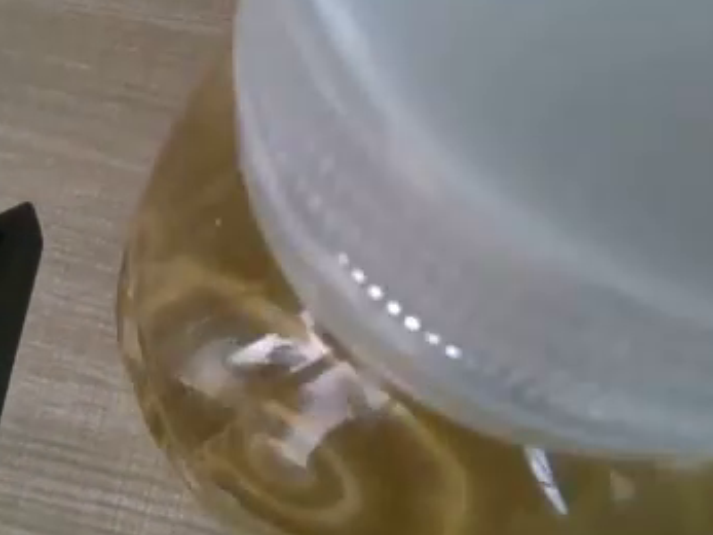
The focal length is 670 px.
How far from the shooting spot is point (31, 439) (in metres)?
0.178

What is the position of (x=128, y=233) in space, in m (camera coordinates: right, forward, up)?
(-0.070, 0.201, 0.011)

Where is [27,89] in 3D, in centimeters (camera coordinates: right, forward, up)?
(-11.2, 21.6, 6.1)

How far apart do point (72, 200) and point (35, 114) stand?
0.036 meters

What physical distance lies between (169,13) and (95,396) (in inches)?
5.38

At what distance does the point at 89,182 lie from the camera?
0.677 feet

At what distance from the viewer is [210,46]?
22.8cm

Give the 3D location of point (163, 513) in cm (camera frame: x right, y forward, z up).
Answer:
(-5.2, 17.6, -6.6)

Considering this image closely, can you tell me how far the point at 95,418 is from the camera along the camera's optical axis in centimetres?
18.2

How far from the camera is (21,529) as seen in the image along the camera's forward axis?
0.556 ft

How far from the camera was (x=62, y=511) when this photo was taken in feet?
0.566

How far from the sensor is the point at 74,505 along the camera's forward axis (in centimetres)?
17.4

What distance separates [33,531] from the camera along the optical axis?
0.170 metres

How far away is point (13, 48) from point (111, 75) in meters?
0.038

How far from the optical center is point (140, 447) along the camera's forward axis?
0.593 ft
